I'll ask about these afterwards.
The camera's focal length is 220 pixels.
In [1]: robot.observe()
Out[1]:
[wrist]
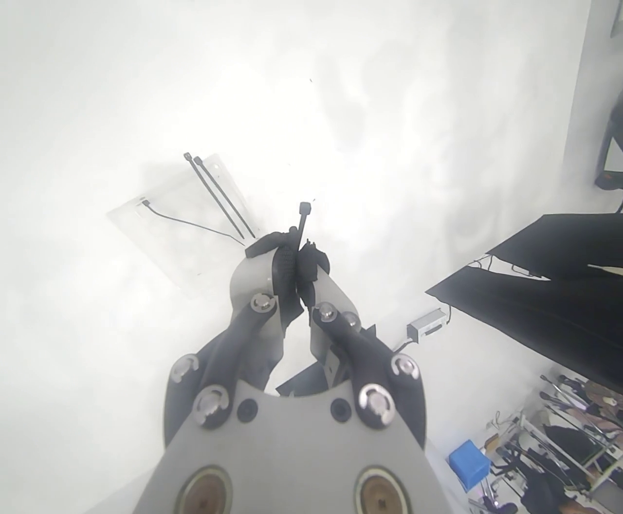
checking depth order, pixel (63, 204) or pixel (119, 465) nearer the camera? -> Pixel (63, 204)
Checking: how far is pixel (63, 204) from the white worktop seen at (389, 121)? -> 33.0 centimeters
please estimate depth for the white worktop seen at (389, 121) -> 25.3 centimeters
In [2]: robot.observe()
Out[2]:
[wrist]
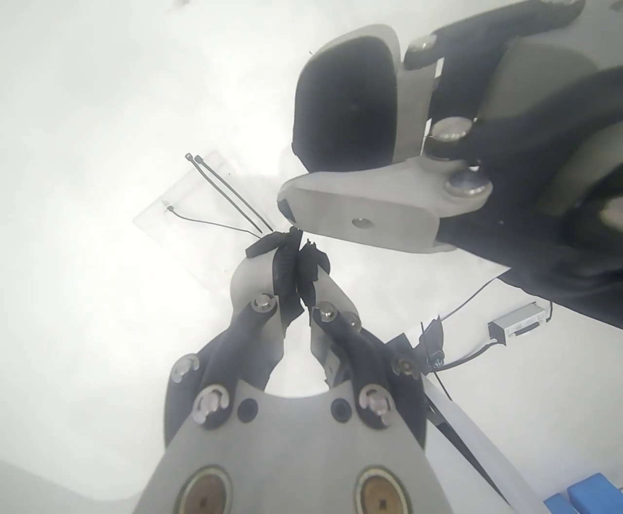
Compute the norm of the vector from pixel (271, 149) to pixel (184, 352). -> 25.8 centimeters
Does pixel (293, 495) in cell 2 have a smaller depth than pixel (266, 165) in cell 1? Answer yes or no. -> Yes
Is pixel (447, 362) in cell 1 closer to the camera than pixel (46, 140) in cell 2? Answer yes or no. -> No
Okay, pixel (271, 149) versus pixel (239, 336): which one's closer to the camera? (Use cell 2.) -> Pixel (239, 336)
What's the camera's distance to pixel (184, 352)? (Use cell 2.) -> 27.0 centimeters
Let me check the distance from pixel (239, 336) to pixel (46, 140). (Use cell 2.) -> 26.7 centimeters
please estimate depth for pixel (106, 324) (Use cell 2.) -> 24.7 centimeters
